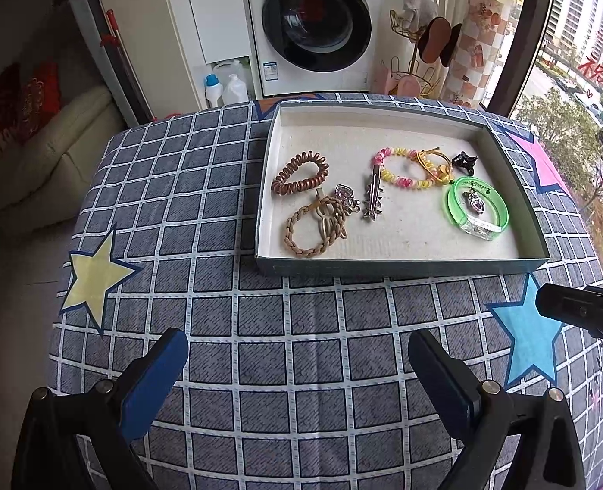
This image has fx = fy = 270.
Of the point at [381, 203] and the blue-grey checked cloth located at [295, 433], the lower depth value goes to the blue-grey checked cloth located at [295, 433].
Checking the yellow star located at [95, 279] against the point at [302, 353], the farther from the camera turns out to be the yellow star located at [95, 279].
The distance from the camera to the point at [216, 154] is 305 mm.
